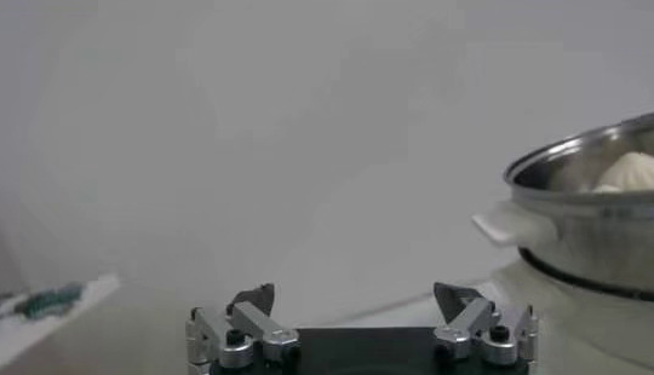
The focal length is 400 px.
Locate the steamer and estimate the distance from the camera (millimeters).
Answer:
(634,232), 234 millimeters

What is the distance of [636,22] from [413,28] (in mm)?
333

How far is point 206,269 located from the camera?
0.657 metres

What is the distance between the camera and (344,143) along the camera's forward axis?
24.38 inches

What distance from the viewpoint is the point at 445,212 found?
63.3 centimetres

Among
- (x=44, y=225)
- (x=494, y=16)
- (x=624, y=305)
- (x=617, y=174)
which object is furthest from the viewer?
(x=44, y=225)

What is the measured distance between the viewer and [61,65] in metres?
0.611

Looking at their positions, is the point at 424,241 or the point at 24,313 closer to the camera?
the point at 24,313

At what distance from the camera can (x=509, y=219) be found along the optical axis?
31.6 cm

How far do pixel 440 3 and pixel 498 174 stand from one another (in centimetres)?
27.4

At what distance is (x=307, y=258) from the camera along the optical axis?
0.650 m

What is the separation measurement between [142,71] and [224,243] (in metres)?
0.293

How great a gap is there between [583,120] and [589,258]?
1.427ft

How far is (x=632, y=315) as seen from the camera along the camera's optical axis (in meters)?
0.248

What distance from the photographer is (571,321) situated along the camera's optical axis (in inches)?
11.63

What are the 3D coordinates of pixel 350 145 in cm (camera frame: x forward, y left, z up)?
(62.0, -3.7, 6.4)

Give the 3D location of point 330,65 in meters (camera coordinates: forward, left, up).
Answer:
(0.601, -0.005, 0.182)

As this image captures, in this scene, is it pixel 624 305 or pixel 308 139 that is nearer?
pixel 624 305
